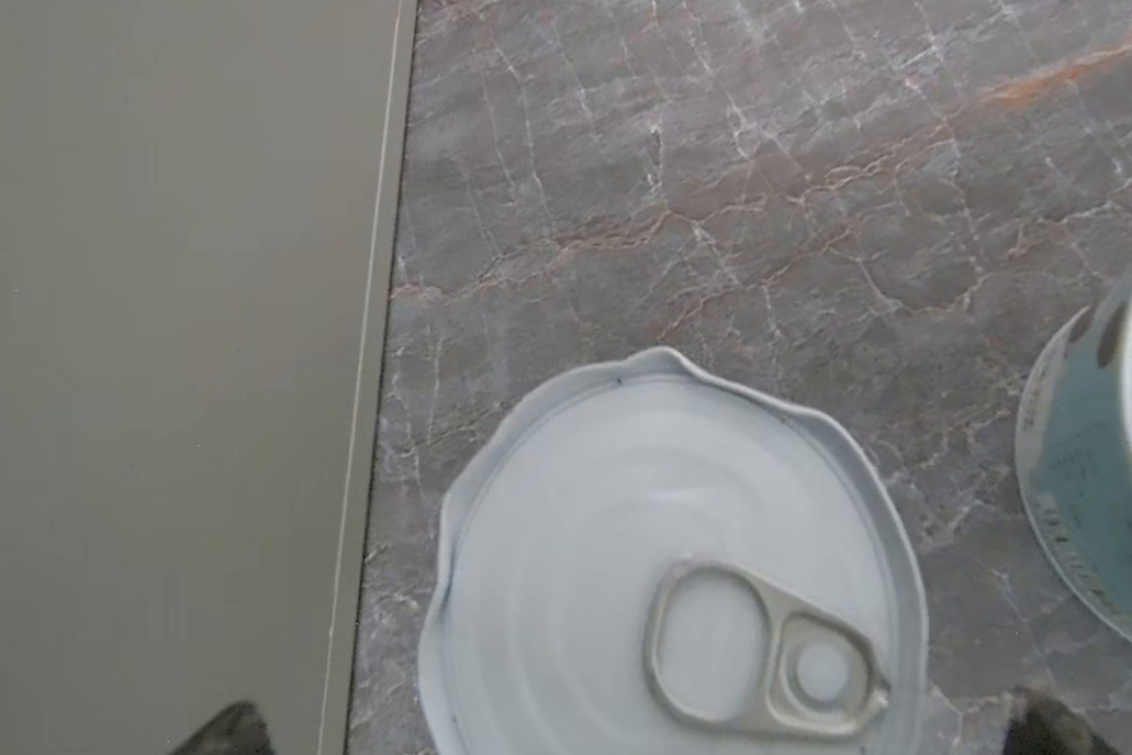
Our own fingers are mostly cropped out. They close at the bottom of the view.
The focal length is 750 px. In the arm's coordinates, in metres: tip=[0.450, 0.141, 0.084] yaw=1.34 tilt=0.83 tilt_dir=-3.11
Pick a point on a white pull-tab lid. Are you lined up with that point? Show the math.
White pull-tab lid: at (672, 644)
Spot straight below the gripper: (653, 732)
Gap right in the image ~ 0.004 m
Gap up in the image ~ 0.011 m
Image right, in the arm's axes = (cos(yaw), sin(yaw)) = (cos(1.34), sin(1.34)) = (0.229, 0.973)
Image up, in the arm's axes = (-sin(yaw), cos(yaw)) = (-0.973, 0.229)
Move = gap right * image right + gap up * image up = 0.004 * (0.229, 0.973) + 0.011 * (-0.973, 0.229) = (-0.010, 0.006) m
Goal = tip + move = (0.450, 0.141) + (-0.010, 0.006) = (0.440, 0.147) m
Distance to move = sqrt((-0.010)**2 + 0.006**2) = 0.012 m
Lined up (within 0.02 m)? 0.012 < 0.02, so yes
